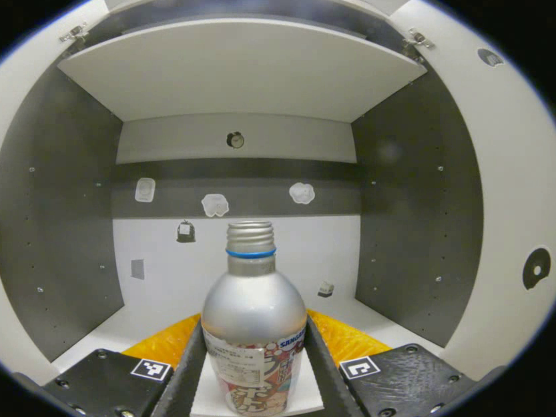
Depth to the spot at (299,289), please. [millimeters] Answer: around 371 millimeters
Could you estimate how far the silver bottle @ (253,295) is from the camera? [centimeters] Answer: around 8.9 centimeters
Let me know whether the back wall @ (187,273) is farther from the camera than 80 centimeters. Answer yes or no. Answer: no
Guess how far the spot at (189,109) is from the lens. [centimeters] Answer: around 32.2 centimeters
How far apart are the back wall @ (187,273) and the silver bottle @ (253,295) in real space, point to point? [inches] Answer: around 11.3 inches
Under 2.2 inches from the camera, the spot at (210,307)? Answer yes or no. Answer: no
